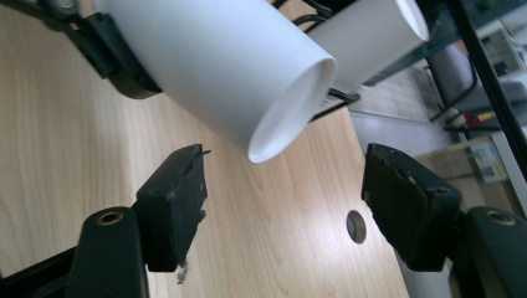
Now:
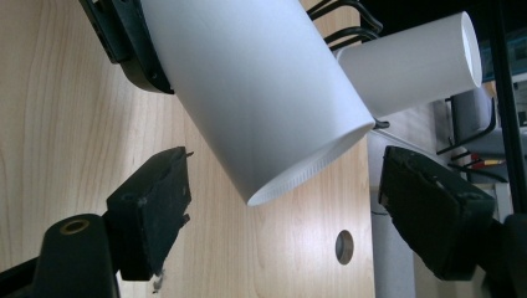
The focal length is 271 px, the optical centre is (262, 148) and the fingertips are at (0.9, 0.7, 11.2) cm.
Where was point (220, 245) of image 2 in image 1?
[233, 249]
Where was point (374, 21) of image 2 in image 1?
[320, 6]
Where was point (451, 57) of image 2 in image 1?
[392, 18]
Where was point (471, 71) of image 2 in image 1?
[415, 27]
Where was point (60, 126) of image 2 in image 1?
[54, 170]
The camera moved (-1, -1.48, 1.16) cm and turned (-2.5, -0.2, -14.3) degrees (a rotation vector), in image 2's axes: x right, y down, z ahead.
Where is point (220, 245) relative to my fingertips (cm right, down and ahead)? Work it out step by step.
In image 1: (233, 249)
Lens distortion: small
Without the rotation = (233, 249) rotated by (2.5, 0.2, 14.3) degrees = (212, 226)
Parallax in y = 226 − 245 = -19 px
Pixels from centre = 226 − 148 = 78 px
Depth = (focal length × move down − pixels from centre × move ahead) ÷ parallax = (271 × (-1.48) − 78 × 1.16) ÷ (-19) = (-401.08 − 90.48) ÷ (-19) = -491.56 ÷ (-19) = 25.9 cm
Right of the camera = (x − centre x) × depth ÷ focal length = (220 − 262) × 25.9 ÷ 271 = -4.0 cm
Down from the camera = (y − centre y) × depth ÷ focal length = (245 − 148) × 25.9 ÷ 271 = 9.3 cm
Offset = (right, down, depth) − fingertips = (-4.0, 9.3, 25.9) − (0.9, 0.7, 11.2) = (-4.9, 8.6, 14.7) cm
Would the fingertips close on that exact spot? no
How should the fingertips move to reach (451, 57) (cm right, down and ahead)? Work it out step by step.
In image 1: (392, 18)
Lens distortion: small
Without the rotation = (392, 18) rotated by (2.5, 0.2, 14.3) degrees = (426, 40)
Parallax in x = 426 − 451 = -25 px
Pixels from centre = 426 − 262 = 164 px
Depth = (focal length × move right − pixels from centre × move ahead) ÷ parallax = (271 × (-1) − 164 × 1.16) ÷ (-25) = (-271 − 190.24) ÷ (-25) = -461.24 ÷ (-25) = 18.4 cm
Right of the camera ≈ 13.0 cm
Down from the camera ≈ -6.3 cm
Offset = (right, down, depth) − fingertips = (13.0, -6.3, 18.4) − (0.9, 0.7, 11.2) = (12.1, -7.0, 7.2) cm
Would the fingertips close on that exact spot? no
